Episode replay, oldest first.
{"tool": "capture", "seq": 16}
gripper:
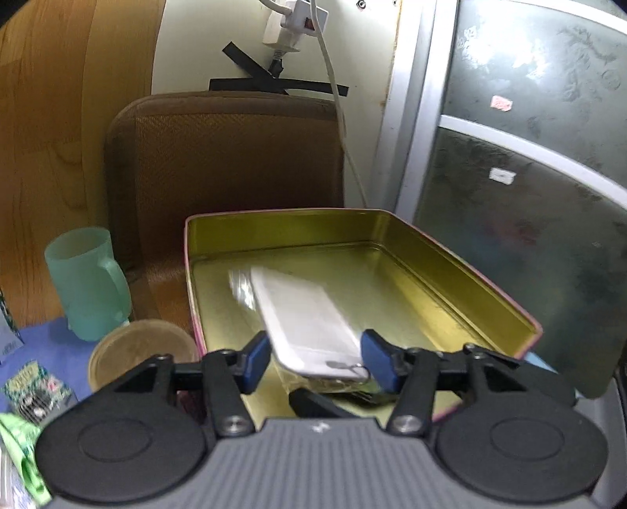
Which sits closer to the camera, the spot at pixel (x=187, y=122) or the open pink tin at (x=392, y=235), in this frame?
spot at pixel (x=187, y=122)

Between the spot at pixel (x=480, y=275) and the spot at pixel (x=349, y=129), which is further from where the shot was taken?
spot at pixel (x=349, y=129)

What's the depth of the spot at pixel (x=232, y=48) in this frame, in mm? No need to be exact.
284

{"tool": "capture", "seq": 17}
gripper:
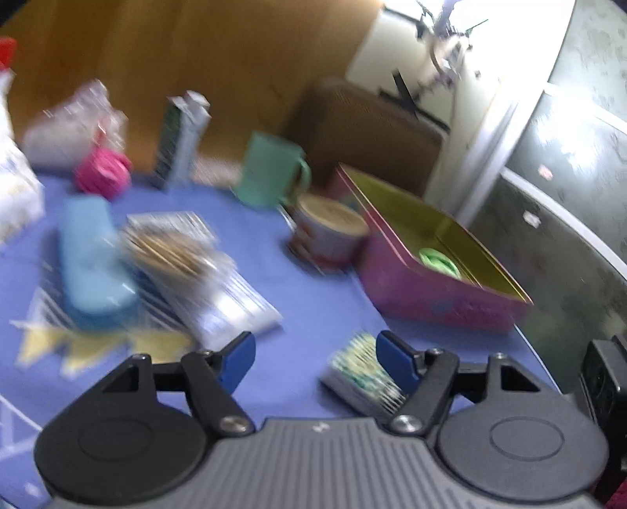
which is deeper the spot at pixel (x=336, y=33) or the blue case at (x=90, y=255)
spot at pixel (x=336, y=33)

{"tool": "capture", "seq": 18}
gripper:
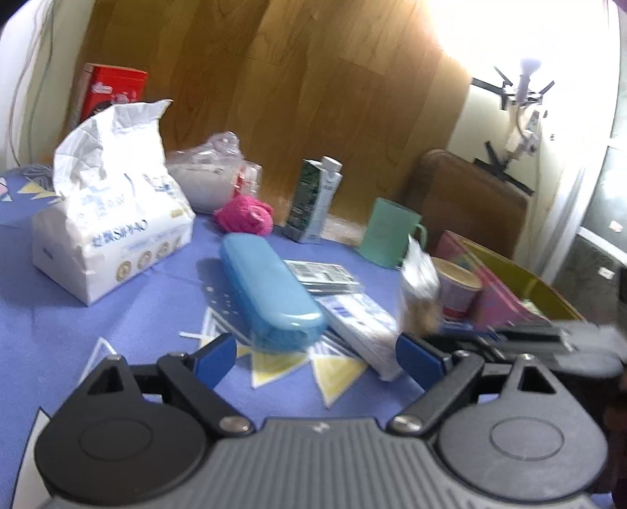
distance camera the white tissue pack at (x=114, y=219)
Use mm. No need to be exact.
171

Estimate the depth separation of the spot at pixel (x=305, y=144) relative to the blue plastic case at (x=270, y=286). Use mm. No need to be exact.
260

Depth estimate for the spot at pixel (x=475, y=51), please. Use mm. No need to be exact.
409

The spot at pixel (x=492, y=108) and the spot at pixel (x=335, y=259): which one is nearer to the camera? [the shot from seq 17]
spot at pixel (x=335, y=259)

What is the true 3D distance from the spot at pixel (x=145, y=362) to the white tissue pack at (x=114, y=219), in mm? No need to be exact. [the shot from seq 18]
105

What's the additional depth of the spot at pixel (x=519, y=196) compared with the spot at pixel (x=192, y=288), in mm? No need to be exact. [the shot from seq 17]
382

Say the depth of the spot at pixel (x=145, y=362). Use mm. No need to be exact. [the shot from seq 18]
145

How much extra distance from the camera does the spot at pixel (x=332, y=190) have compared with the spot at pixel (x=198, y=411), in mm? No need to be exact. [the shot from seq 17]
422

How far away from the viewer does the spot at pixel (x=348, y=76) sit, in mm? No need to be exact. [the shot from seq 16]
416

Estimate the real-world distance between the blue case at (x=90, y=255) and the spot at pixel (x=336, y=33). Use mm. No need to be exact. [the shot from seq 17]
483

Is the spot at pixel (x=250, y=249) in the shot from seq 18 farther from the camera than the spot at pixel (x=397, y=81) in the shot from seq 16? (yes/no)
No.

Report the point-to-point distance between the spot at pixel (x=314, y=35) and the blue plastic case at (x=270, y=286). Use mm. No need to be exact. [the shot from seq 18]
441

